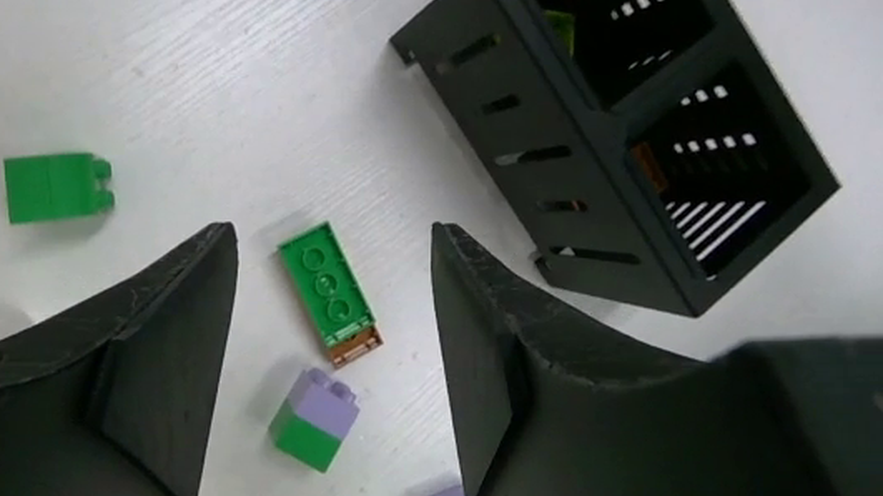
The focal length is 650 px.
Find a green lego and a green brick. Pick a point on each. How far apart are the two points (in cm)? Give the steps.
Green lego: pixel (49, 187), depth: about 31.0 cm
Green brick: pixel (296, 436), depth: about 34.4 cm
Gap in the image plane: about 17.7 cm
Depth gap = 34.4 - 31.0 = 3.4 cm
Distance = sqrt(gap in the image plane^2 + depth gap^2) = sqrt(17.7^2 + 3.4^2) = 18.0 cm
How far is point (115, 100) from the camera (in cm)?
36.3
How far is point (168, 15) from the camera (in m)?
0.373
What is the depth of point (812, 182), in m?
0.312
